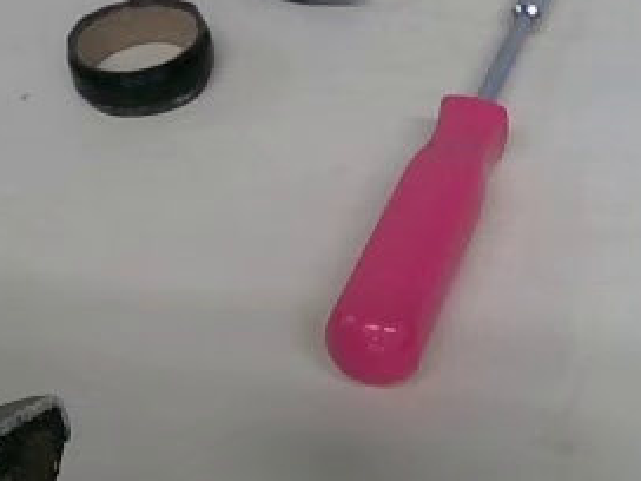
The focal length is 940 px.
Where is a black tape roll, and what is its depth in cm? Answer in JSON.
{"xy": [156, 88], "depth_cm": 26.7}
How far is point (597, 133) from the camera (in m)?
0.255
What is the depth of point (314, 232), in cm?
23.8
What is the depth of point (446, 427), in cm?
19.8
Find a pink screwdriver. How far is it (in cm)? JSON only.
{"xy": [387, 310], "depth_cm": 20.0}
